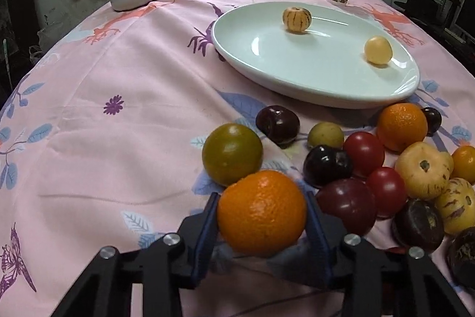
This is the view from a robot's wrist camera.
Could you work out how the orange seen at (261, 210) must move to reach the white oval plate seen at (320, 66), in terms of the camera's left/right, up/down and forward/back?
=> right 2.6 inches, up 4.5 inches, forward 5.6 inches
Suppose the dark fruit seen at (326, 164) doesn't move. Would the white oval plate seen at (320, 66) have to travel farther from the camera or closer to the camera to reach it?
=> closer
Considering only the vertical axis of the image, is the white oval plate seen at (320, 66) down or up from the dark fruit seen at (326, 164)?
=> up
